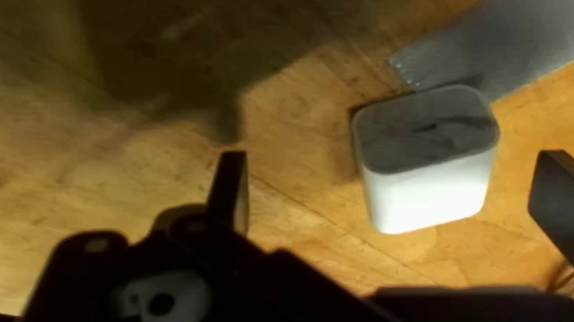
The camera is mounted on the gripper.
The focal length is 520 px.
0.8 inches of clearance, enough for the adapter near 427,167?
=> no
what is distance of the adapter near 427,167 to the camera
Round it.
=> approx. 6 inches
